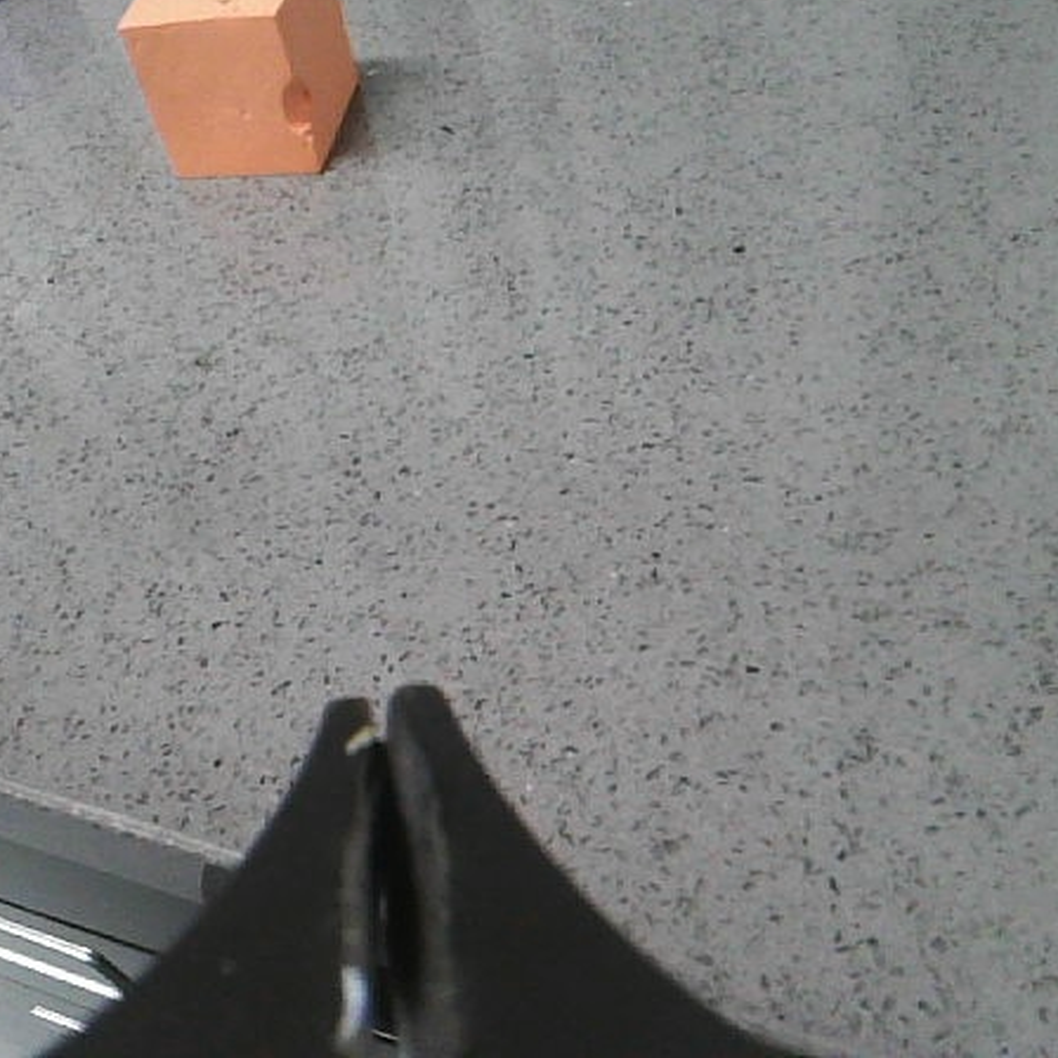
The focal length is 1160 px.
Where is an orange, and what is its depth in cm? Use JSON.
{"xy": [239, 50], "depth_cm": 39.4}
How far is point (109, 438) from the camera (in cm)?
35.7
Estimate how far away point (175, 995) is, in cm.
6.7
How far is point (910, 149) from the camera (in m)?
0.365
